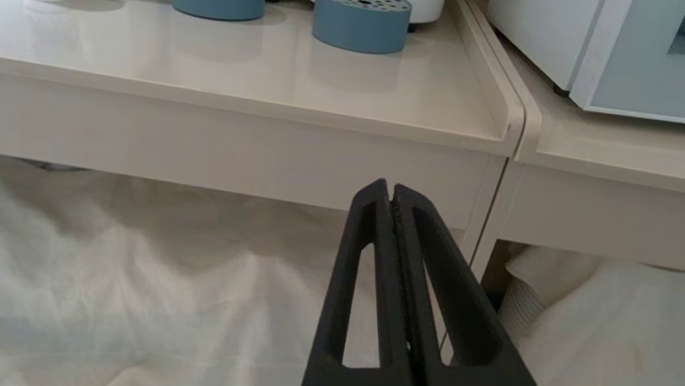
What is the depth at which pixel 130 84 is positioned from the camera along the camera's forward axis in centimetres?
49.4

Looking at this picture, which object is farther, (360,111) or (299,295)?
(299,295)

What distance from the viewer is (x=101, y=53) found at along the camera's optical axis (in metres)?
0.53

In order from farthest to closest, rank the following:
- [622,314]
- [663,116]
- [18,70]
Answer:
[622,314] > [663,116] > [18,70]

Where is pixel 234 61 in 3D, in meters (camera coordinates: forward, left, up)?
(0.571, 0.109, 0.133)

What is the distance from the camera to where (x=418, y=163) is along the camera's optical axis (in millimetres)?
515

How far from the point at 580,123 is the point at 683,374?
0.43 meters

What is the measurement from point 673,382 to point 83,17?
2.885 ft

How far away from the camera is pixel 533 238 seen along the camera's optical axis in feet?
1.81

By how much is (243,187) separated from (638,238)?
0.39 meters

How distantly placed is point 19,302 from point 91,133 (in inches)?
15.19

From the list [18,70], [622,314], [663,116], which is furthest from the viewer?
[622,314]

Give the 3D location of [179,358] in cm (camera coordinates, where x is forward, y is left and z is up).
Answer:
(76.8, 23.0, -23.2)

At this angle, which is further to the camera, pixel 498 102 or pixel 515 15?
pixel 515 15

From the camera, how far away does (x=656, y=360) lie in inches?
29.10

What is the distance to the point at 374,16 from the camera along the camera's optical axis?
64.1cm

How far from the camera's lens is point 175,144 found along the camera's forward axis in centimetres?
52.6

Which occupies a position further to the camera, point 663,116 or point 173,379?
point 173,379

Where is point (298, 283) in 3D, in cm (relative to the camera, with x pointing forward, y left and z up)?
(74.9, 6.0, -12.2)

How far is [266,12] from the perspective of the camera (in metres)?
0.75

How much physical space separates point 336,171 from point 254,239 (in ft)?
0.89

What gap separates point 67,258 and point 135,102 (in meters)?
0.36

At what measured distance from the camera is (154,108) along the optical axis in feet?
1.66
